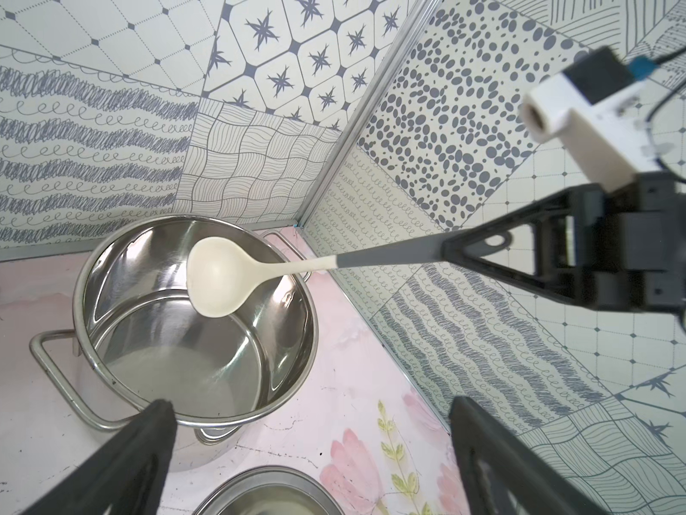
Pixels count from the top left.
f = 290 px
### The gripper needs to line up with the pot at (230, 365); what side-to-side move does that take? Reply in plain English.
The sideways correction needed to align the end effector with the pot at (230, 365) is 13.1 cm left.

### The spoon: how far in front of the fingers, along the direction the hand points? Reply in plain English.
Along the tool axis, the spoon sits beyond the tool tip by 19.4 cm.

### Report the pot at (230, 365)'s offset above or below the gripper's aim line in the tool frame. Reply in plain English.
The gripper's vertical error to the pot at (230, 365), expressed in its own frame, is 27.4 cm down.

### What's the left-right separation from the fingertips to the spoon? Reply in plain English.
The lateral shift required before the jaws line up with the spoon is 9.1 cm left.

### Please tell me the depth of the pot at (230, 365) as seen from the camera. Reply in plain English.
The pot at (230, 365) is at a depth of 46.2 cm.

